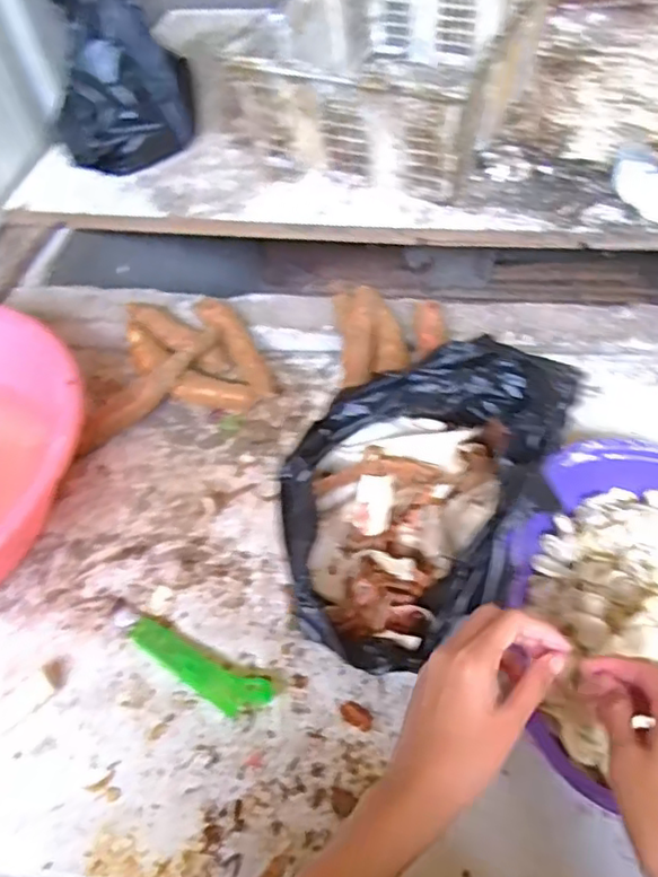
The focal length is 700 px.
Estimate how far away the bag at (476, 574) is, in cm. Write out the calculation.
Edge pixels: (419, 360), (417, 671)
Physical size ≈ 26.5 cm
Apparent size = √((419 − 417)² + (671 − 360)²) = 311 px
Distance = focal length × physical size / apparent size = 700 × 26.5 / 311 = 59.6 cm
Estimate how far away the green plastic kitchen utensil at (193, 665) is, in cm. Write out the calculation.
Edge pixels: (129, 628), (272, 701)
Physical size ≈ 13.4 cm
Apparent size = √((272 − 129)² + (701 − 628)²) = 161 px
Distance = focal length × physical size / apparent size = 700 × 13.4 / 161 = 58.3 cm
